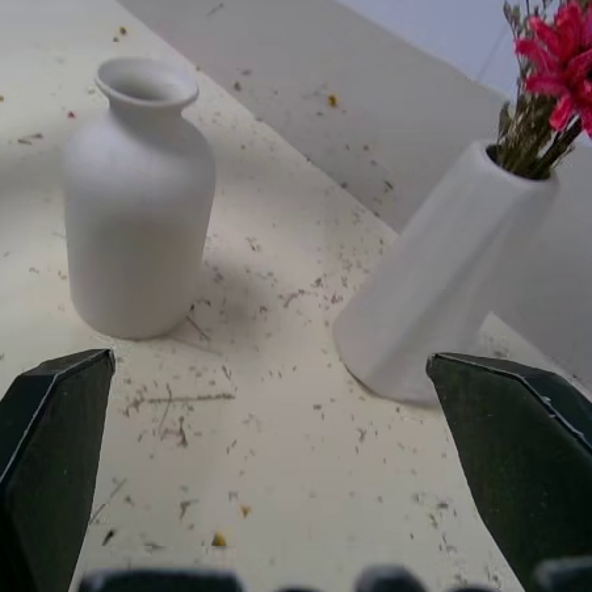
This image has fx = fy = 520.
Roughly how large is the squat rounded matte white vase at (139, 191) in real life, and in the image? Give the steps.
Real size ~ 14.4 cm
Opposite edges: (139, 59), (139, 338)
Size in the image = 338 - 59 = 279 px
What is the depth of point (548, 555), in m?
0.071
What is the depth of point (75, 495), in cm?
8.1
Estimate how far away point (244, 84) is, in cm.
56.9
